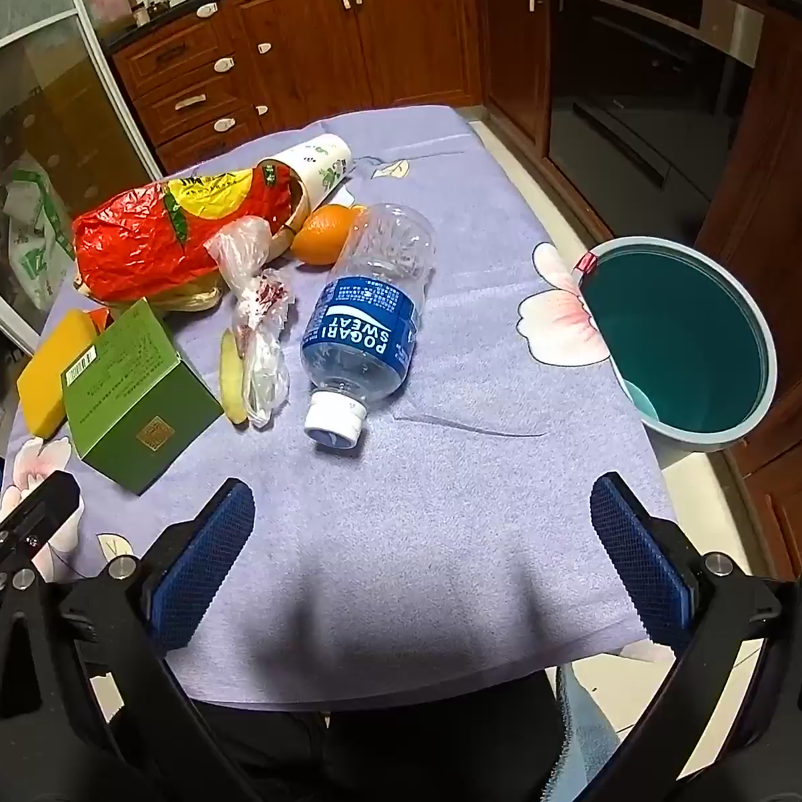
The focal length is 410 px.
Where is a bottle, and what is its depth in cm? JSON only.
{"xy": [360, 334], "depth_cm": 21.4}
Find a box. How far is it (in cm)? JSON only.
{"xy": [137, 403], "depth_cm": 20.6}
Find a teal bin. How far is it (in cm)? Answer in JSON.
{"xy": [689, 340], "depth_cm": 43.1}
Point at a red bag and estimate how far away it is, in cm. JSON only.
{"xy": [137, 247], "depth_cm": 24.0}
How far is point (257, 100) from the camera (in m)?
1.122
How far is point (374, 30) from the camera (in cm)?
101.2
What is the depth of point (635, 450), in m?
0.218
